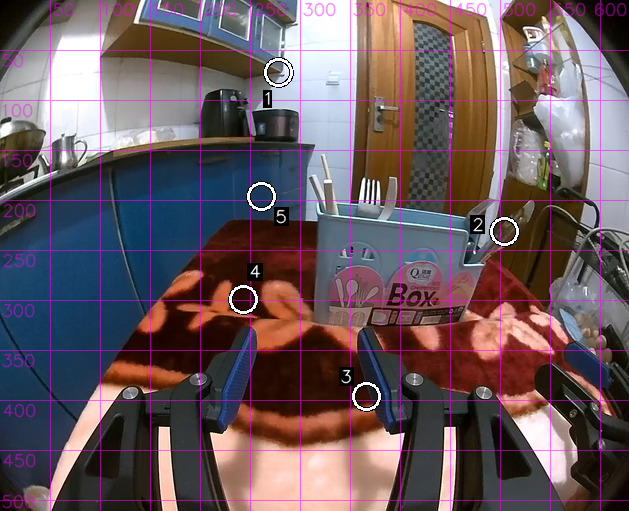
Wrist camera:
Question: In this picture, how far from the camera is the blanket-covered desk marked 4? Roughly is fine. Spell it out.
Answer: Twenty-nine centimetres

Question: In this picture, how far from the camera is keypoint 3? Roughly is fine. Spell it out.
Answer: Seventeen centimetres

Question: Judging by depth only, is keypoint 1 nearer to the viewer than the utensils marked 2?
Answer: Nope

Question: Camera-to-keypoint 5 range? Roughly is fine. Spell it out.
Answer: One hundred four centimetres

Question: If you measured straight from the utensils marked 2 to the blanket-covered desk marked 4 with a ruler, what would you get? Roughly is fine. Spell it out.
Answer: Thirty-one centimetres

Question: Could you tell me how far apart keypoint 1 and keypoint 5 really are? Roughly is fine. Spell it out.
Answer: Ninety-eight centimetres

